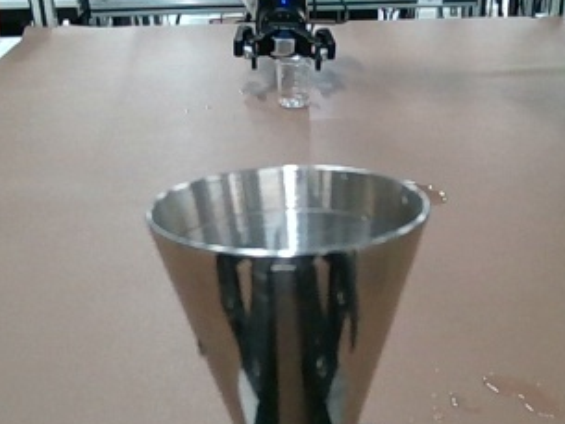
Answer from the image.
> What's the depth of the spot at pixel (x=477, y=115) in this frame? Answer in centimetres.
93.4
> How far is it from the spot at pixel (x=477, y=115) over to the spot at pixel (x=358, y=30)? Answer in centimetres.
65.5
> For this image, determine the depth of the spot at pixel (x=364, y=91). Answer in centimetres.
105.8
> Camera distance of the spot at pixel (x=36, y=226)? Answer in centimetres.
66.0
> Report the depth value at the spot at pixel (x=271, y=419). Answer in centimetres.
11.6
